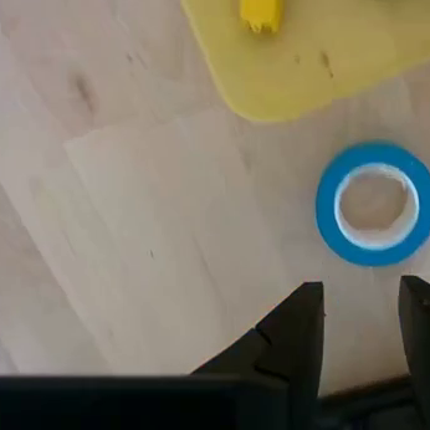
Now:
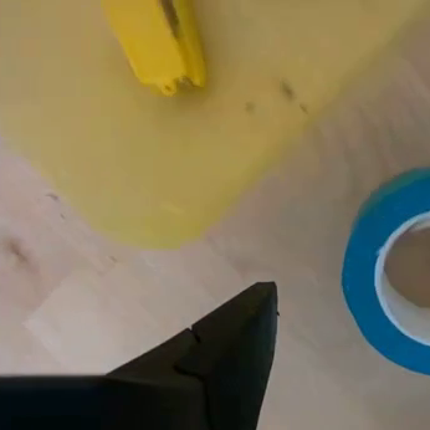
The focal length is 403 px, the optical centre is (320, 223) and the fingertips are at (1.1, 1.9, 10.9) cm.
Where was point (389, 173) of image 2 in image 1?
[366, 136]
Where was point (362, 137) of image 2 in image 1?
[358, 108]
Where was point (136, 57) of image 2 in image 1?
[247, 0]
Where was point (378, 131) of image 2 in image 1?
[369, 108]
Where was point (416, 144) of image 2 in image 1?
[388, 126]
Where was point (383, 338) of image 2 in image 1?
[332, 235]
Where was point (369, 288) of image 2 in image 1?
[334, 200]
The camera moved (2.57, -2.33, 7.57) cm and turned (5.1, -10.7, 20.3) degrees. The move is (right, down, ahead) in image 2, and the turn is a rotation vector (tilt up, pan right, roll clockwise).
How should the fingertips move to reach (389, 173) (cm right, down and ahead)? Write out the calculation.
Same point in image 1: (366, 136)
Lens distortion: small
Corrected for the turn = (366, 136) rotated by (-5.1, 10.7, -20.3) degrees = (414, 146)
Disparity in y = 146 − 173 = -27 px
Pixels from centre = 146 − 223 = -77 px
Depth = (focal length × move down − pixels from centre × move ahead) ÷ disparity = (403 × (-2.33) − (-77) × 7.57) ÷ (-27) = (-938.99 − (-582.89)) ÷ (-27) = -356.1 ÷ (-27) = 13.2 cm
Right of the camera = (x − centre x) × depth ÷ focal length = (389 − 320) × 13.2 ÷ 403 = 2.3 cm
Down from the camera = (y − centre y) × depth ÷ focal length = (173 − 223) × 13.2 ÷ 403 = -1.6 cm
From the fingertips = (right, down, depth) − fingertips = (2.3, -1.6, 13.2) − (1.1, 1.9, 10.9) = (1.2, -3.5, 2.3) cm
Is that point where the fingertips would close? no
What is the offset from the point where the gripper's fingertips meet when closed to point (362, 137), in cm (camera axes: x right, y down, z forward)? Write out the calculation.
Same point in image 1: (358, 108)
Lens distortion: small
Corrected for the turn = (358, 108) rotated by (-5.1, 10.7, -20.3) degrees = (396, 124)
Disparity in x = 396 − 362 = 34 px
Pixels from centre = 396 − 320 = 76 px
Depth = (focal length × move right − pixels from centre × move ahead) ÷ disparity = (403 × 2.57 − 76 × 7.57) ÷ 34 = (1035.71 − 575.32) ÷ 34 = 460.39 ÷ 34 = 13.5 cm
Right of the camera = (x − centre x) × depth ÷ focal length = (362 − 320) × 13.5 ÷ 403 = 1.4 cm
Down from the camera = (y − centre y) × depth ÷ focal length = (137 − 223) × 13.5 ÷ 403 = -2.9 cm
From the fingertips = (right, down, depth) − fingertips = (1.4, -2.9, 13.5) − (1.1, 1.9, 10.9) = (0.3, -4.8, 2.6) cm
Is that point where the fingertips would close? no
